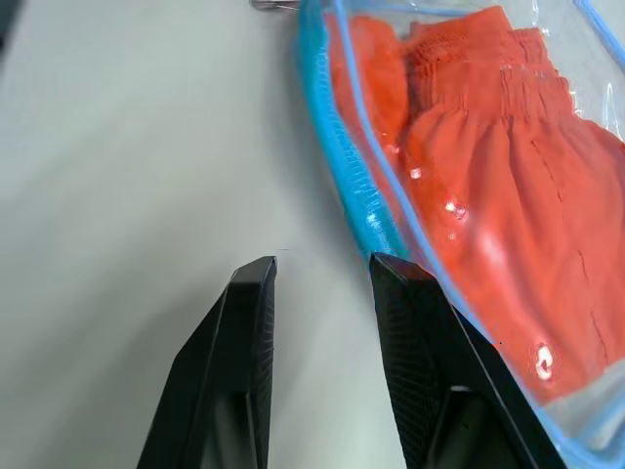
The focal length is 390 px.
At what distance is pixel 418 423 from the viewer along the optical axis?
0.066 metres

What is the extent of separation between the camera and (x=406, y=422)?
73mm

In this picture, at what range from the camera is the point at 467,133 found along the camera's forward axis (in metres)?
0.162

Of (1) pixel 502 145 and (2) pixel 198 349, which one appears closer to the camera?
(2) pixel 198 349

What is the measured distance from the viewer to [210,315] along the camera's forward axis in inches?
2.76

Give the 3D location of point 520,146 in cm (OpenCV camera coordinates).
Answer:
(9.6, -4.0, 17.2)

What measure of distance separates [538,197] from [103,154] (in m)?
0.181

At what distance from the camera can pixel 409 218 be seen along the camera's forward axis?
128mm

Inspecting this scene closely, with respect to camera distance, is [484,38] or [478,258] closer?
[478,258]

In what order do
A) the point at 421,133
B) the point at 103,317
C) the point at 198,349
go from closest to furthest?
1. the point at 198,349
2. the point at 103,317
3. the point at 421,133

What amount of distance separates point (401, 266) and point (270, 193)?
0.086m

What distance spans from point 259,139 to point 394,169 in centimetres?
6.1

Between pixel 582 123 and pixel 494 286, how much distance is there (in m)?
0.111

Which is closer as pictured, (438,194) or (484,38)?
(438,194)

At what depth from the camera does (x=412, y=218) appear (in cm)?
12.9

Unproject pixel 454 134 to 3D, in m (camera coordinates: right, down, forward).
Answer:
(0.061, -0.041, 0.159)

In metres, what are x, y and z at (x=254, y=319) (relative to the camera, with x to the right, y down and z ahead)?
(-0.009, 0.015, 0.068)

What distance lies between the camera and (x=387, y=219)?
0.123 m

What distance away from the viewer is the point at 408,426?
0.234ft

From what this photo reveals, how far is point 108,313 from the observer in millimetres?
121

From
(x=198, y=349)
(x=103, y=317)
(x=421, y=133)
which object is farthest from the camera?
(x=421, y=133)

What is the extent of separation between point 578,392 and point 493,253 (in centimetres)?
6.8

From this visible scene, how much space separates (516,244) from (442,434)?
109mm
